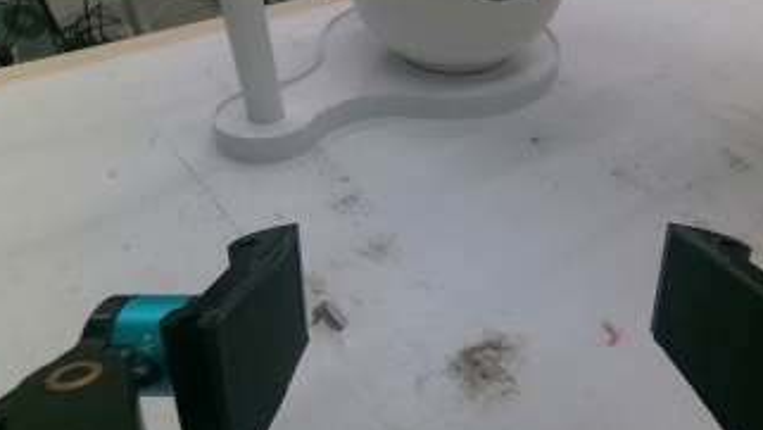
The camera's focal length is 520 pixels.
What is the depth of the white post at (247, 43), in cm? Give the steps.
Actual size ≈ 2.0 cm
Edge pixels: (231, 47), (270, 38)
Apparent size = sqrt((270 - 231)^2 + (47 - 38)^2) = 40 px
Distance from the camera = focal length * actual size / apparent size = 520 * 2.0 / 40 = 26.0 cm
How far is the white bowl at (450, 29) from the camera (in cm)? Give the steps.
Actual size ≈ 11.1 cm
Edge pixels: (362, 20), (547, 20)
Apparent size = 547 - 362 = 185 px
Distance from the camera = focal length * actual size / apparent size = 520 * 11.1 / 185 = 31.2 cm
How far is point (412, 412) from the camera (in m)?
0.19
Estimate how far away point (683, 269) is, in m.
0.10
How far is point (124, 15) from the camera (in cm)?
175.7
